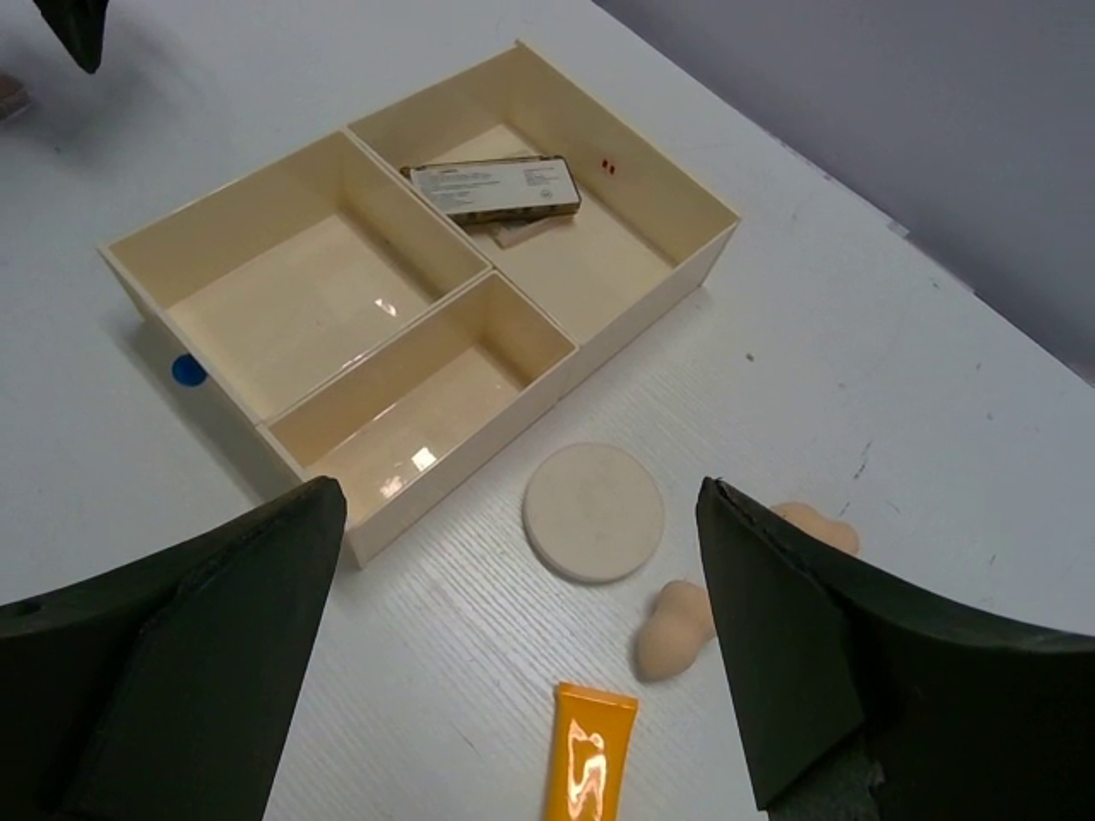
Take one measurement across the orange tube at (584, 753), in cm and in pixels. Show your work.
True span ≈ 3.8 cm
Endpoints: (553, 751), (624, 757)
Span in pixels = √((624 - 553)² + (757 - 751)²) = 71 px
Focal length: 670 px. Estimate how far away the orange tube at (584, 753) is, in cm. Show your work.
Depth = focal length · true span / span in pixels = 670 · 3.8 / 71 = 35.9 cm
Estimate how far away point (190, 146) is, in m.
0.503
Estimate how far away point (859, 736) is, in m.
0.074
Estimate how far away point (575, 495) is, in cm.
41.8
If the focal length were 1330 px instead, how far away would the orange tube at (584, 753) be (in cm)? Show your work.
Depth = focal length · true span / span in pixels = 1330 · 3.8 / 71 = 71.2 cm
